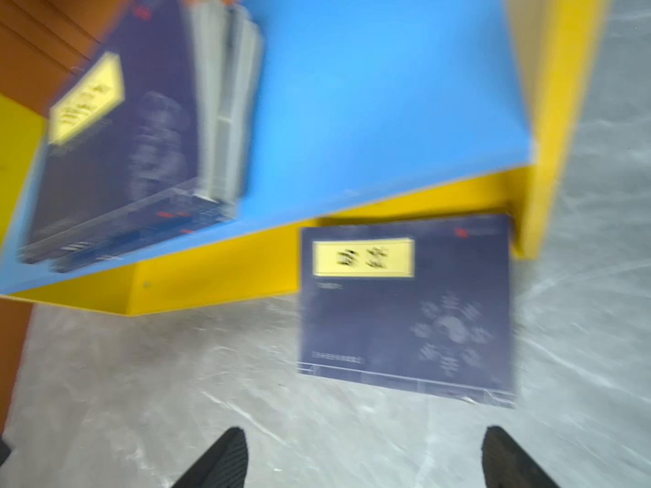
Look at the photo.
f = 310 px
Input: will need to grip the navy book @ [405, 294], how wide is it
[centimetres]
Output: 17.7cm
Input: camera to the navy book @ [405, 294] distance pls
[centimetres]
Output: 25.7cm
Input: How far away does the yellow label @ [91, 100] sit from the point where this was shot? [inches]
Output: 8.7in
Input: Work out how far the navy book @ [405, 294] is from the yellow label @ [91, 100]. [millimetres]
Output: 269mm
